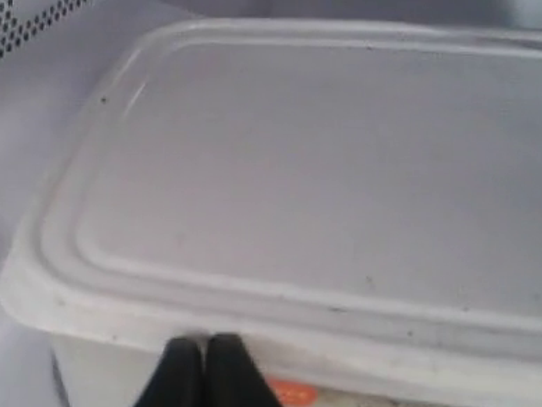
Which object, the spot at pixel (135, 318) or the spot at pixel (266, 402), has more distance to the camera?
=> The spot at pixel (135, 318) is more distant.
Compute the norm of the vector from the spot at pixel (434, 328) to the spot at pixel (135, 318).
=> Just about 5.3 centimetres.
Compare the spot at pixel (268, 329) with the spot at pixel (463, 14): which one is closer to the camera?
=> The spot at pixel (268, 329), it seems.
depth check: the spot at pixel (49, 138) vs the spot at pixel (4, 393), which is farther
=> That's the spot at pixel (49, 138).
